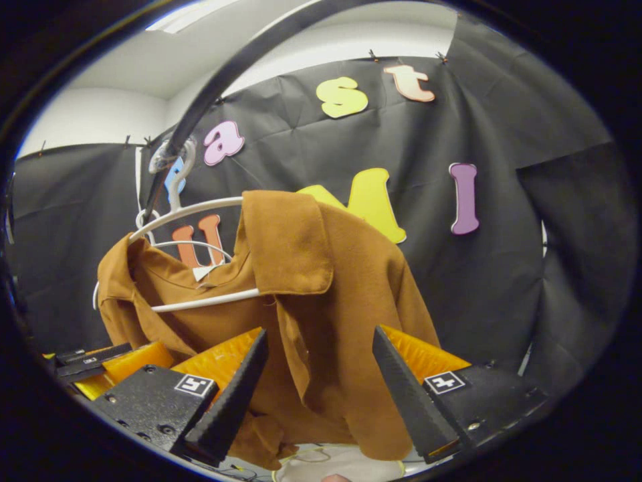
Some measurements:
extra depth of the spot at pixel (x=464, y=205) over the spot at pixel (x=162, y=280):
47.9 centimeters
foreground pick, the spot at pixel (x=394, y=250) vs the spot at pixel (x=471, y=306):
the spot at pixel (x=394, y=250)
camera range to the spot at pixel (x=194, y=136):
78.6 centimeters
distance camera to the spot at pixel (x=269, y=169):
76.6 centimeters
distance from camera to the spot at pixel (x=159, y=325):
15.3 centimeters
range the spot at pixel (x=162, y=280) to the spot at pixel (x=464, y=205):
87.5 centimeters
